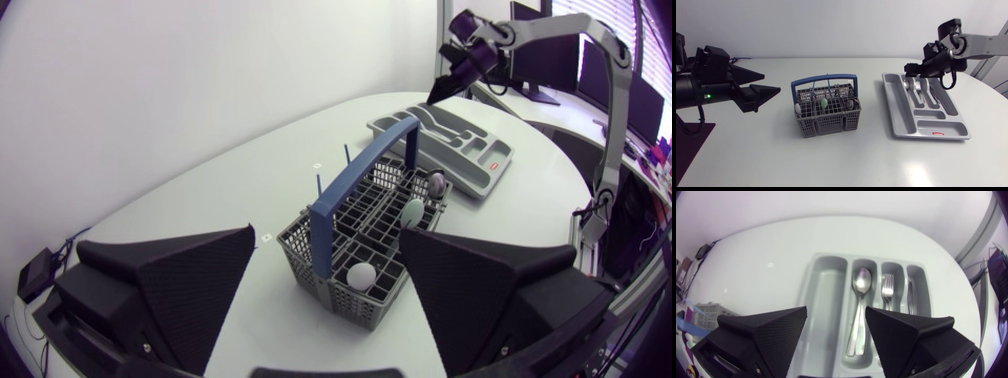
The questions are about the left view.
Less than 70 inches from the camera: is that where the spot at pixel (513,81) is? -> Yes.
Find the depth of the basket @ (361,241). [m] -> About 0.265 meters.
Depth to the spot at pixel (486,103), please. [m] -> About 1.130 meters.
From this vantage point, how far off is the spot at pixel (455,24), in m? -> About 0.378 meters.
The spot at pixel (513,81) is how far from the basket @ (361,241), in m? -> About 1.572 meters.
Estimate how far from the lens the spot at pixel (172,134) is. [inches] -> About 22.0 inches.
